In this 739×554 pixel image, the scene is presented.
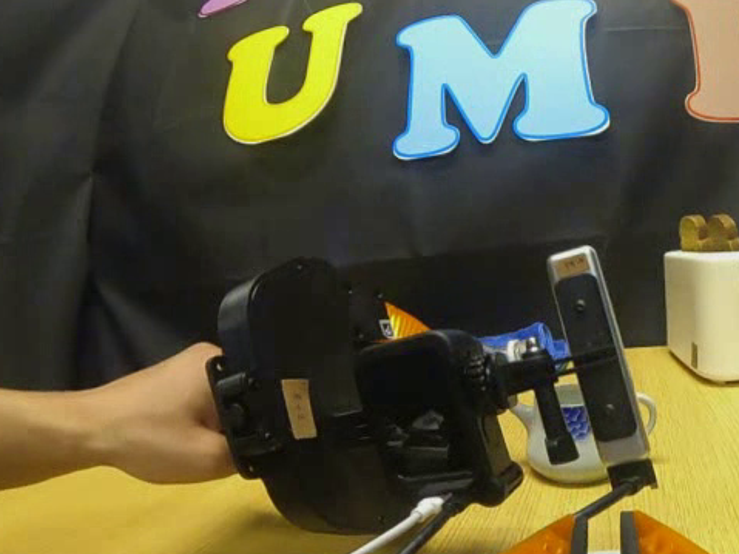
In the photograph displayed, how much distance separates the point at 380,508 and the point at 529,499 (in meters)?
0.164

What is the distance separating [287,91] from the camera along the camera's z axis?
0.938 m

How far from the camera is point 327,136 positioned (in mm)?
905

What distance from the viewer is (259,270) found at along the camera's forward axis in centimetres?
98.5

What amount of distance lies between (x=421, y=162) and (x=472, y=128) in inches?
4.26

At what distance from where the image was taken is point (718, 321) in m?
0.432

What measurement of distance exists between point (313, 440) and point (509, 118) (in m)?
0.718

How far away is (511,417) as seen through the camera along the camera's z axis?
19.12 inches

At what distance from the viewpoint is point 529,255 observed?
0.765 metres

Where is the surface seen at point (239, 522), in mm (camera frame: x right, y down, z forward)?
(-126, 207, 344)

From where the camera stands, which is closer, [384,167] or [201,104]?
[384,167]

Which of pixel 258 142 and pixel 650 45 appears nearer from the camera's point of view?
pixel 650 45

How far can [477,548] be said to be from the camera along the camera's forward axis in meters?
0.252

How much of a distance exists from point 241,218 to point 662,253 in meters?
0.806

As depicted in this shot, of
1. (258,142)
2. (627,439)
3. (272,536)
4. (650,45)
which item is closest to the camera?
(627,439)

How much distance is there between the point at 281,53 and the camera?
3.117 ft

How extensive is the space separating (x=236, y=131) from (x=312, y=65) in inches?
8.44

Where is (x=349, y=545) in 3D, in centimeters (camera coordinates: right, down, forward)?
(-3.2, 19.4, 28.5)

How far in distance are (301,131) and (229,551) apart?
0.814m

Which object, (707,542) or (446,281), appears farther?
(446,281)

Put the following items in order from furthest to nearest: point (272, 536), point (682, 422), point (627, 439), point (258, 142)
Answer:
point (258, 142)
point (682, 422)
point (272, 536)
point (627, 439)

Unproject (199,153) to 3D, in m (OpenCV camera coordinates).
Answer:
(-0.408, -0.299, 1.036)

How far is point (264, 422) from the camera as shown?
0.650 feet
